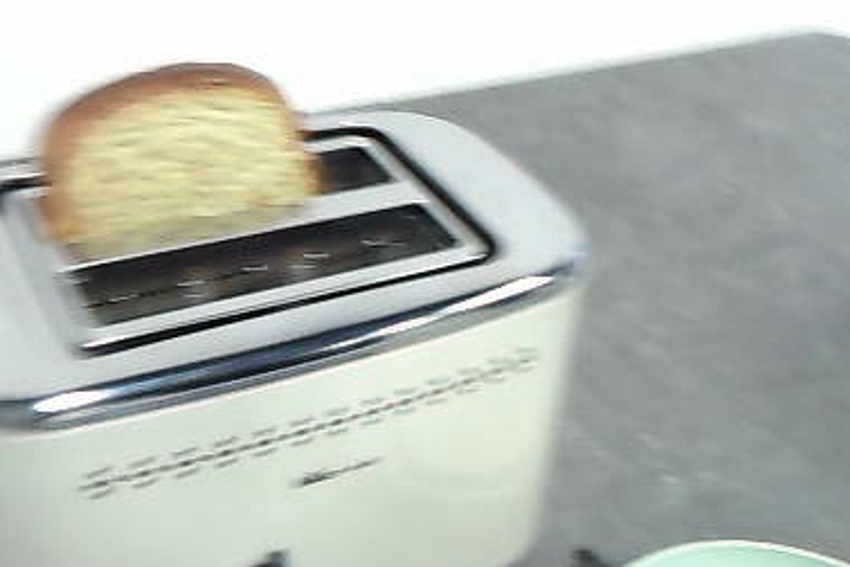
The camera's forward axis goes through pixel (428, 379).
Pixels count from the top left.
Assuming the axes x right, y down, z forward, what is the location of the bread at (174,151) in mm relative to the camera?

-94, -84, 379

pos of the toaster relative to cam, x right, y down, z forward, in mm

-35, 3, 342

